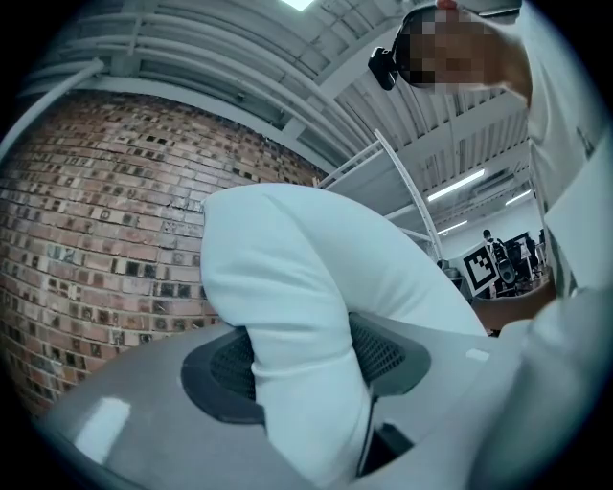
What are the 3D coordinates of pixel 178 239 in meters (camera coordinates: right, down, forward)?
(-0.512, -0.016, 0.467)

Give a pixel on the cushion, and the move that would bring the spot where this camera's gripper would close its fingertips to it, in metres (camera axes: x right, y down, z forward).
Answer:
[286, 315], offset (-0.020, -0.011, -0.030)

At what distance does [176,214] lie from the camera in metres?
0.485

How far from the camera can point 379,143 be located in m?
0.739

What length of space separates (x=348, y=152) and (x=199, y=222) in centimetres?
167.3

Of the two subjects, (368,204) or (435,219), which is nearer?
(368,204)

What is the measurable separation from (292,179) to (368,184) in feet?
1.979

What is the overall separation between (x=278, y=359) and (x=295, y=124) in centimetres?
169.7

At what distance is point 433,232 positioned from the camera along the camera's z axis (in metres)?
0.503

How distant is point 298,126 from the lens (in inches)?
48.15

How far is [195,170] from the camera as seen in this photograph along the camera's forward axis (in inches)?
23.27

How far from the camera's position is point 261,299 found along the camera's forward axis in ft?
0.271

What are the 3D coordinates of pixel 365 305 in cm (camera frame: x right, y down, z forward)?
(4.6, 4.8, 10.3)

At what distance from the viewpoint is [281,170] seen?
1.024 m

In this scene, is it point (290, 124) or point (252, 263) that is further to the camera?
point (290, 124)

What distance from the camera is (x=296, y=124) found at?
1.203 metres

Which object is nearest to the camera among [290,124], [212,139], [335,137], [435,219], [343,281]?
[343,281]

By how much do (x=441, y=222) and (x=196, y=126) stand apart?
578.2cm
